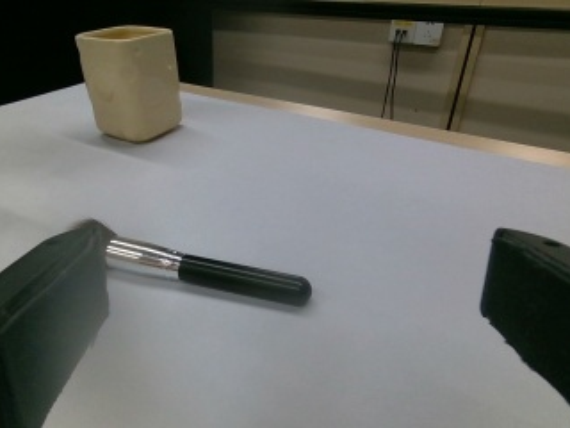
(1) Where in the image can you see the cream square cup?
Solution: (129,81)
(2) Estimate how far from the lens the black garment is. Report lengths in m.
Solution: I can't spot any black garment.
(3) Give me the depth of point (542,318). Report lengths in m.
Solution: The camera sees point (542,318) at a depth of 0.078 m.
(4) Distance from camera: which is greater, point (353,36) or the black-handled makeup brush at pixel (211,270)?
Solution: Between point (353,36) and the black-handled makeup brush at pixel (211,270), the one lying at greater depth is point (353,36).
